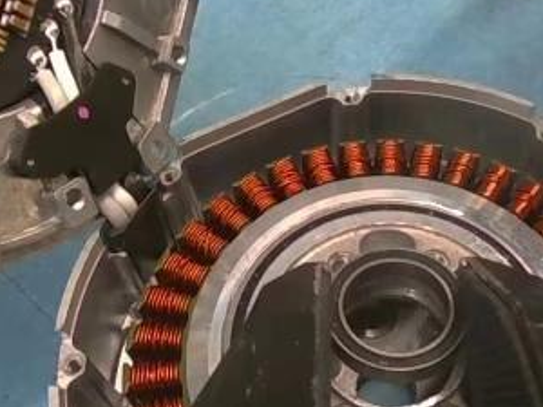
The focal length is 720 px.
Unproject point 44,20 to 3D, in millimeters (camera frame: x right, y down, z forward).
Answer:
(-35, -28, 113)

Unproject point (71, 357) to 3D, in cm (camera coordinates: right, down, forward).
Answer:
(-2.9, 2.2, 10.5)

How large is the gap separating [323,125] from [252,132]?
1.3cm

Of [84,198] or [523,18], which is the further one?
[523,18]

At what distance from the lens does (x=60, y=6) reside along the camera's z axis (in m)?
0.114

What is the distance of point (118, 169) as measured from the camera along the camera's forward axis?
0.114 meters

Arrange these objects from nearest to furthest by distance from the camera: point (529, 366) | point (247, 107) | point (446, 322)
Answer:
point (529, 366) < point (446, 322) < point (247, 107)

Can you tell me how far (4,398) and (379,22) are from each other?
12.1 centimetres

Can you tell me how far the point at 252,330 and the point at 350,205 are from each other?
4.0 cm

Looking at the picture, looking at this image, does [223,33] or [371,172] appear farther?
[223,33]

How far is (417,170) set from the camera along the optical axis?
0.122 metres

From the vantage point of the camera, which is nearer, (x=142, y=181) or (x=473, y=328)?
(x=473, y=328)

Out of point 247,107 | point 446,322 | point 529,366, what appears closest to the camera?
point 529,366

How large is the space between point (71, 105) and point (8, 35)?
0.046 ft

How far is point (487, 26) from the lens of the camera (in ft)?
0.579

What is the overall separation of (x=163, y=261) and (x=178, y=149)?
0.019m

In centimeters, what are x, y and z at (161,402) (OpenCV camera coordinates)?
(-1.5, 2.9, 10.3)

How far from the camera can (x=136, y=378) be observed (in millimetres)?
105

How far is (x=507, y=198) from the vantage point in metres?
0.118

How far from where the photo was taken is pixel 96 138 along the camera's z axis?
0.370ft

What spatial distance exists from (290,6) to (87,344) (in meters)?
0.112

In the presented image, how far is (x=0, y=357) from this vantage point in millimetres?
144

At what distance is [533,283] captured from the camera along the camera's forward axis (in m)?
0.086
